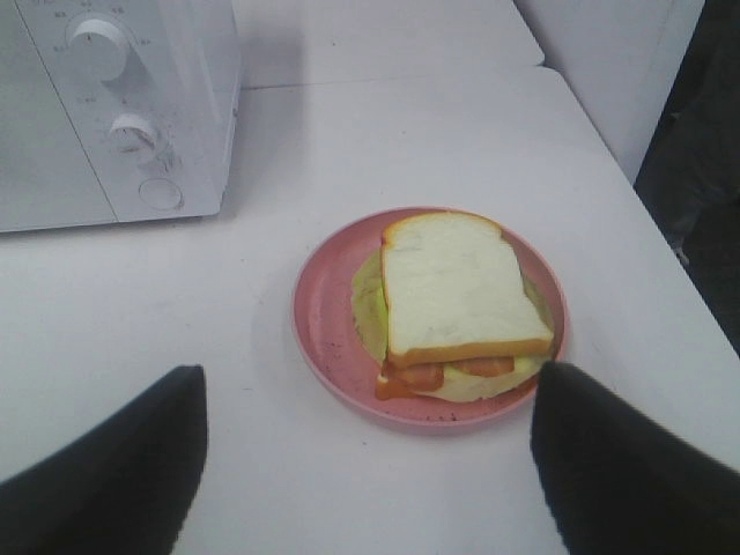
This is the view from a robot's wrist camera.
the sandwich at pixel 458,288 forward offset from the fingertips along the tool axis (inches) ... 11.0
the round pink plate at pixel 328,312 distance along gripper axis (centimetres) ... 32.1
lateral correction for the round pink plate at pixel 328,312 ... left
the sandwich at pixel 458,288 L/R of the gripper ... right
